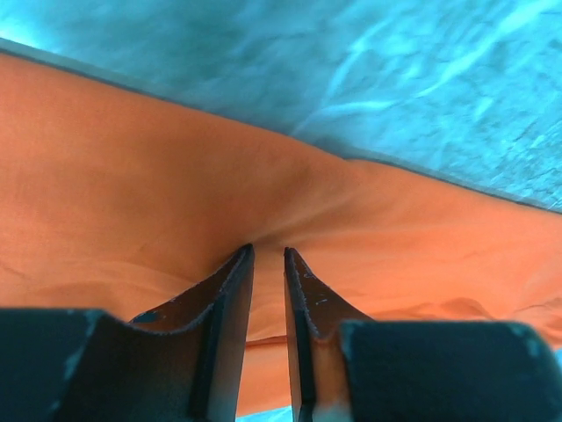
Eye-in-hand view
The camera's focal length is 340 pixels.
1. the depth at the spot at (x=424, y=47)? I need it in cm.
Roughly 11.7cm.
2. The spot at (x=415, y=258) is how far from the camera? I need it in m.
Estimated at 0.194m.
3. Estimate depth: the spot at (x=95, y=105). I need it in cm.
Its depth is about 9.3cm.
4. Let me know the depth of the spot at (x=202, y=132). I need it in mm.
Its depth is about 109mm.
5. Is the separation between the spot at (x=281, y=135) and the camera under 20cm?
Yes.
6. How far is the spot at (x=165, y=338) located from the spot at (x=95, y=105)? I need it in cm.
Best guess: 7.7cm.
